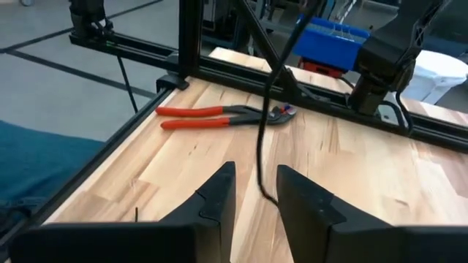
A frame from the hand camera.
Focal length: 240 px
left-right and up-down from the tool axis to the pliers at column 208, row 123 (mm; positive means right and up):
[-53, -63]
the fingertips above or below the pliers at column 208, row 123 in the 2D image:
below
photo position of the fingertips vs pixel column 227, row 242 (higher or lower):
higher
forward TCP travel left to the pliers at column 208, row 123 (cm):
26.1
